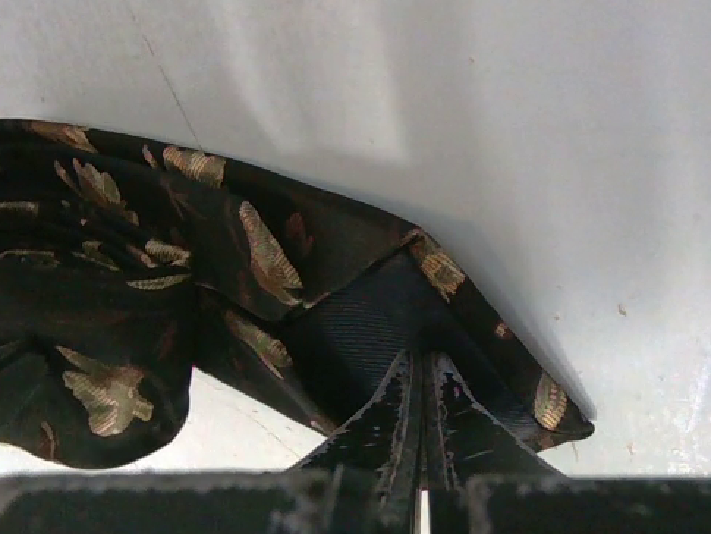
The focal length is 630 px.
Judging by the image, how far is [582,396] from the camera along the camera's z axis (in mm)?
129

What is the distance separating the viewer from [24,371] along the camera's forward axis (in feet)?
0.53

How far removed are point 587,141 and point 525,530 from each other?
0.09m

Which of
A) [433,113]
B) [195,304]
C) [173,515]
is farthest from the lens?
[195,304]

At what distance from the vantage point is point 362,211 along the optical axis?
0.13m

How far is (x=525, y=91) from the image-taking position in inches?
4.28

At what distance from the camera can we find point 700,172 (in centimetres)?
9.7

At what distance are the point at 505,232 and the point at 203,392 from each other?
0.13m

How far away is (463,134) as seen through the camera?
11.9 cm

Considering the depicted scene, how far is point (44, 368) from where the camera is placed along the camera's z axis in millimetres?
165

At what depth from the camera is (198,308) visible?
0.18 m

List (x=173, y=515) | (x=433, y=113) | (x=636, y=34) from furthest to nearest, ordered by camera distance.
(x=433, y=113) → (x=636, y=34) → (x=173, y=515)

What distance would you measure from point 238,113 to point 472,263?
0.214 feet

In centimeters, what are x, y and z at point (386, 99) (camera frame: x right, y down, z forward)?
(0.6, -3.3, 12.6)

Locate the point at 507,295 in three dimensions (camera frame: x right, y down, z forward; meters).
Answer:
(0.032, 0.006, 0.129)

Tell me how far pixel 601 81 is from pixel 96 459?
15.5 cm

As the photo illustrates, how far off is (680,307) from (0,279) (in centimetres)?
14.9

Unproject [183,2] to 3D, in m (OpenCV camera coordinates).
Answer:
(-0.037, -0.058, 0.145)

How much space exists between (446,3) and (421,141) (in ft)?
0.09

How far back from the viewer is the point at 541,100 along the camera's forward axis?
108 mm

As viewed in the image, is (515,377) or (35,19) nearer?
(515,377)

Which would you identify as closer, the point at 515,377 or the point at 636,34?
the point at 636,34
